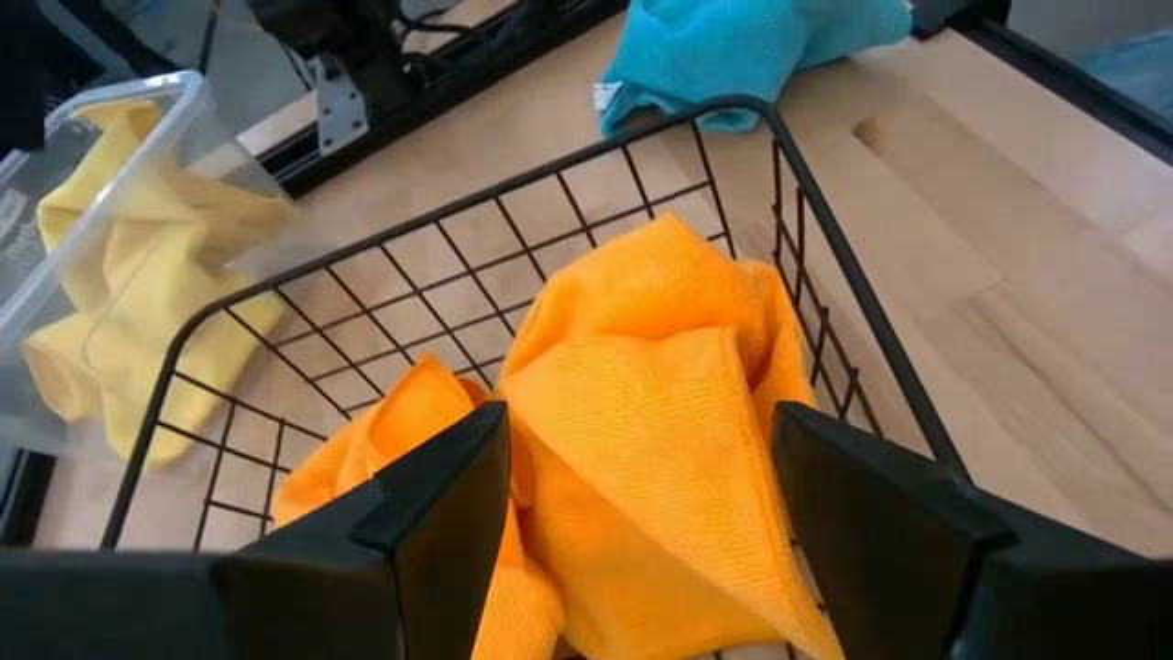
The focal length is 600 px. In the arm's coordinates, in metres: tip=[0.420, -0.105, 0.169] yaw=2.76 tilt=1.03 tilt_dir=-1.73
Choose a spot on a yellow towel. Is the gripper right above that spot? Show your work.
Yellow towel: pixel (143, 274)
Spot straight below the gripper: (730, 568)
Error right in the picture ≈ -0.338 m
Error up in the picture ≈ 0.203 m
Picture right, in the arm's axes = (cos(yaw), sin(yaw)) = (cos(2.76), sin(2.76)) = (-0.928, 0.372)
Picture up, in the arm's axes = (-sin(yaw), cos(yaw)) = (-0.372, -0.928)
Move = error right × picture right + error up × picture up = -0.338 × (-0.928, 0.372) + 0.203 × (-0.372, -0.928) = (0.238, -0.314) m
Target = tip + move = (0.420, -0.105) + (0.238, -0.314) = (0.658, -0.419) m
Distance to move = √(0.238² + (-0.314)²) = 0.394 m
Lined up (within 0.02 m)? 0.394 ≥ 0.02, so no
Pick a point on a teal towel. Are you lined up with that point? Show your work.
Teal towel: pixel (706, 48)
Spot straight below the gripper: (730, 568)
Error right in the picture ≈ 0.026 m, ignoring height (the point only appears left of the landing spot because of the viewpoint)
Error up in the picture ≈ 0.296 m
Picture right, in the arm's axes = (cos(yaw), sin(yaw)) = (cos(2.76), sin(2.76)) = (-0.928, 0.372)
Picture up, in the arm's axes = (-sin(yaw), cos(yaw)) = (-0.372, -0.928)
Move = error right × picture right + error up × picture up = 0.026 × (-0.928, 0.372) + 0.296 × (-0.372, -0.928) = (-0.134, -0.265) m
Target = tip + move = (0.420, -0.105) + (-0.134, -0.265) = (0.286, -0.370) m
Distance to move = √((-0.134)² + (-0.265)²) = 0.297 m
Lined up (within 0.02 m)? 0.297 ≥ 0.02, so no
